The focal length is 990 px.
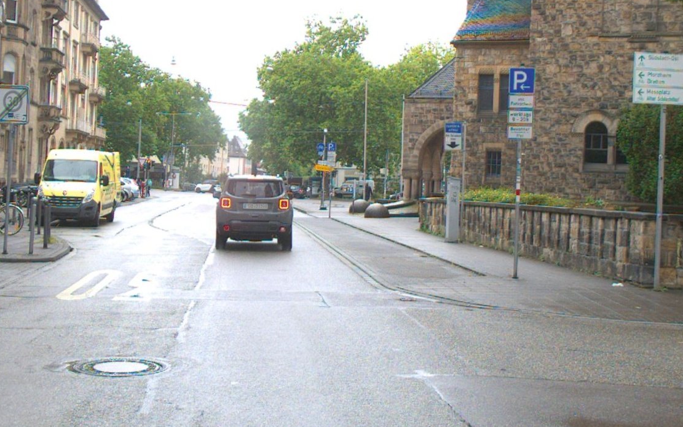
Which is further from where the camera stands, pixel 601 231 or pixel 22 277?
pixel 601 231

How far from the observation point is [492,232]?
83.9 ft

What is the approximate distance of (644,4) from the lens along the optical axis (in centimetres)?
3434

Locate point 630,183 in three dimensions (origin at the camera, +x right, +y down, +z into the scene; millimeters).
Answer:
(9451, -949, 33476)

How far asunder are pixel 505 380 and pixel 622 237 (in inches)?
384

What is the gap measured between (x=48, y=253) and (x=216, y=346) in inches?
406

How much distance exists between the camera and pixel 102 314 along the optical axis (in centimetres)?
1160

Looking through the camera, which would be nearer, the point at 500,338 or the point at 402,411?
the point at 402,411

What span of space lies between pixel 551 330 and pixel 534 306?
8.46 feet

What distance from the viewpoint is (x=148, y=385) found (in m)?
7.45

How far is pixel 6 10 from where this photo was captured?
56.1 m

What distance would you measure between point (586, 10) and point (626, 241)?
779 inches

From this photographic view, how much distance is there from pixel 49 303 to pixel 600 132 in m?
30.9

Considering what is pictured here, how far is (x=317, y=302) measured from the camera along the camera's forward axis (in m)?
13.1

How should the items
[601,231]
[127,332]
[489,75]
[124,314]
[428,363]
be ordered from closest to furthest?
[428,363] → [127,332] → [124,314] → [601,231] → [489,75]

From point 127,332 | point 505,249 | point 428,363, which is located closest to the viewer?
point 428,363

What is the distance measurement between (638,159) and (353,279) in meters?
18.6

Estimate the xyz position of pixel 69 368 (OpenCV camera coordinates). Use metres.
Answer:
(-2.22, 1.21, 8.02)

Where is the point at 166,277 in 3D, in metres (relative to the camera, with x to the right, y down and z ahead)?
(-2.89, 1.00, 16.21)

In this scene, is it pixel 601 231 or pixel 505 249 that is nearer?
pixel 601 231

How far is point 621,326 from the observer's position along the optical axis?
12.3 meters

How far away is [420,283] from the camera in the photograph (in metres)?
16.1

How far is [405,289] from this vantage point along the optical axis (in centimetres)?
1508
